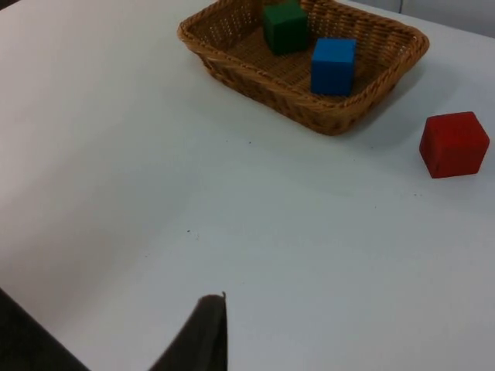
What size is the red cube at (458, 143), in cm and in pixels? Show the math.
Physical span ≈ 7.1 cm
Endpoints: (420, 148), (489, 140)
Span in the image = √((489 - 420)² + (148 - 140)²) = 69 px
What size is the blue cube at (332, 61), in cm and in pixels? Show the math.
Physical span ≈ 6.8 cm
Endpoints: (330, 94), (334, 38)
Span in the image = √((334 - 330)² + (94 - 38)²) = 56 px
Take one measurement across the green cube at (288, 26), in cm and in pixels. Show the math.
Physical span ≈ 6.5 cm
Endpoints: (263, 31), (307, 23)
Span in the image = √((307 - 263)² + (31 - 23)²) = 45 px
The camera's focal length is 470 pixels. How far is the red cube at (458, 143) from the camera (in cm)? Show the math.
Depth = focal length · physical span / span in the image = 470 · 7.1 / 69 = 48.4 cm
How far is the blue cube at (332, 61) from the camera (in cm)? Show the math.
Depth = focal length · physical span / span in the image = 470 · 6.8 / 56 = 57.1 cm
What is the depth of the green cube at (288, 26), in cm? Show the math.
Depth = focal length · physical span / span in the image = 470 · 6.5 / 45 = 67.9 cm
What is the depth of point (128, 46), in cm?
74.9
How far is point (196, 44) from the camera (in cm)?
61.3
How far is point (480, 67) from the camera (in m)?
0.637
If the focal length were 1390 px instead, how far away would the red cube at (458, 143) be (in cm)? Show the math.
Depth = focal length · physical span / span in the image = 1390 · 7.1 / 69 = 143.0 cm
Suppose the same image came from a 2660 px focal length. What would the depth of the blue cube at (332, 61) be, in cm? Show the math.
Depth = focal length · physical span / span in the image = 2660 · 6.8 / 56 = 323.0 cm
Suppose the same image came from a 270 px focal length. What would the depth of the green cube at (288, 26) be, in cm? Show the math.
Depth = focal length · physical span / span in the image = 270 · 6.5 / 45 = 39.0 cm
